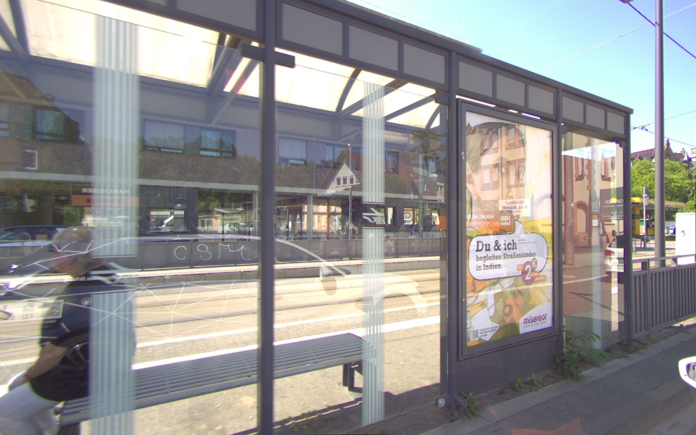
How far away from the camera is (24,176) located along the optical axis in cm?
141

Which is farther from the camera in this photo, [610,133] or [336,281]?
[336,281]

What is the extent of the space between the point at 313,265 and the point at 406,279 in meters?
3.20

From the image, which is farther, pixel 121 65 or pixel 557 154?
pixel 557 154

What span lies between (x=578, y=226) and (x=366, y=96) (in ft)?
8.95

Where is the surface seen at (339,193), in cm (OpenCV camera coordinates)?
(-85, -198, 2703)

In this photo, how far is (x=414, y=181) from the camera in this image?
1147 inches

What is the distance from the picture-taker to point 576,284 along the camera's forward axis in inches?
142

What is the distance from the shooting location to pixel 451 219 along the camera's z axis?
8.53 ft

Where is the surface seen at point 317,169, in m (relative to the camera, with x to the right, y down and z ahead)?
(-2.30, -3.36, 24.82)

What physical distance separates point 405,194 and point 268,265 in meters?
19.1

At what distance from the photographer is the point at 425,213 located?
97.7 ft

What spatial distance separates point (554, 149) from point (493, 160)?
0.87m

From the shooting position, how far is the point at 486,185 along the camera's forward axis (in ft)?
9.27

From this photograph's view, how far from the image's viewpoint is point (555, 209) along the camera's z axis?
331cm

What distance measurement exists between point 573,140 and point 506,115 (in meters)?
2.13

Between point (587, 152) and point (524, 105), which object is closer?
point (524, 105)

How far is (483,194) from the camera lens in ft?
9.19

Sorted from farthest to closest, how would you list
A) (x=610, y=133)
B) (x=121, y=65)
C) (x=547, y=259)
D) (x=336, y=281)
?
(x=336, y=281), (x=610, y=133), (x=547, y=259), (x=121, y=65)

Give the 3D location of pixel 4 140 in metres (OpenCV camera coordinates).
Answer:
(-1.34, -0.30, 1.39)

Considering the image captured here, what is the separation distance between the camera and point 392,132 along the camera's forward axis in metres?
4.53

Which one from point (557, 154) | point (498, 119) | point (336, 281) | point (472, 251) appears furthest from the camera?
point (336, 281)

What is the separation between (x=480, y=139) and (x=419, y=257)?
453 inches
